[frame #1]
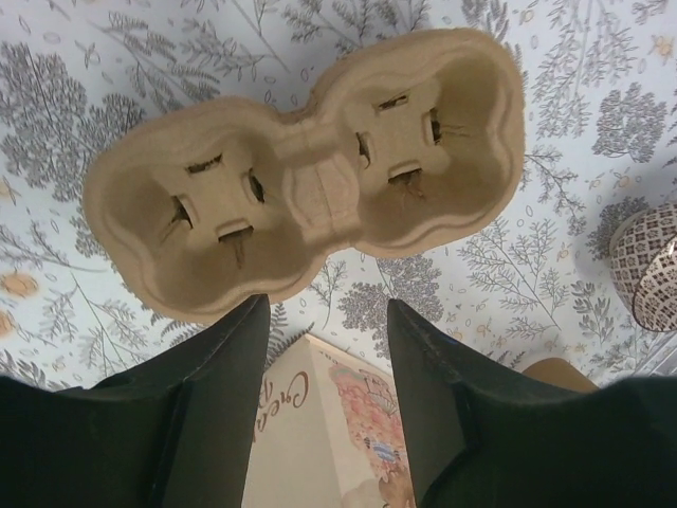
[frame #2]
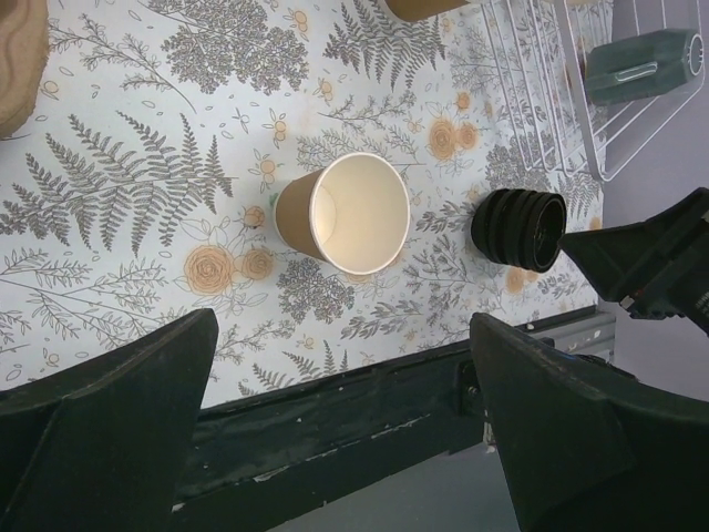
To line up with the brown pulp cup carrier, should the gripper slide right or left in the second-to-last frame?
Left
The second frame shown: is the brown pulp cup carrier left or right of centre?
Left
